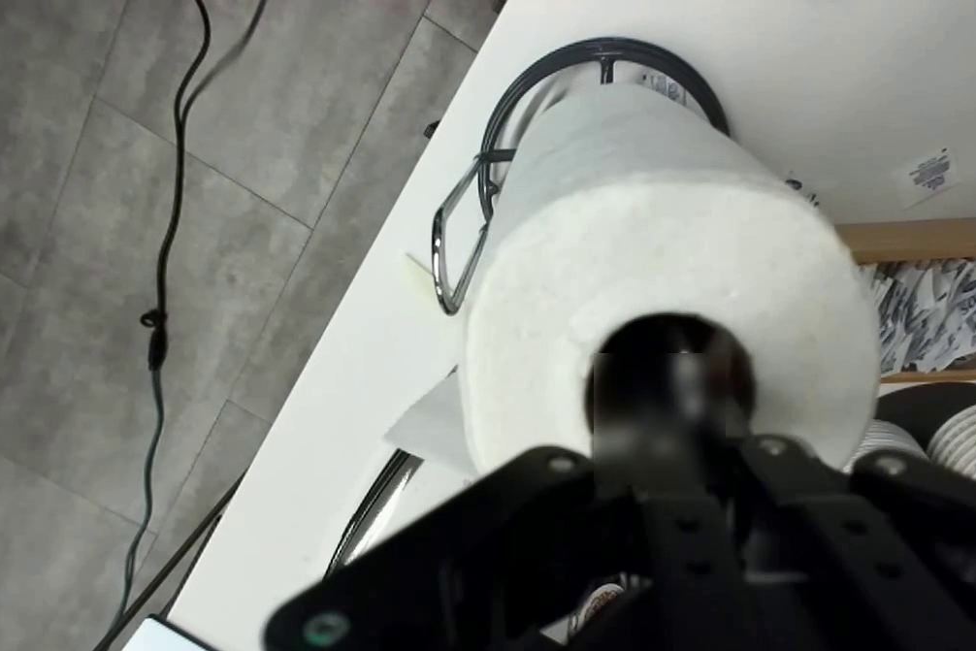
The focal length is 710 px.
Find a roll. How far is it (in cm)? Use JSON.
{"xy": [548, 252], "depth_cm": 16.0}
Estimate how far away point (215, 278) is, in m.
1.465
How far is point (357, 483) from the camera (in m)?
0.588
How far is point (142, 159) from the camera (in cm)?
137.4
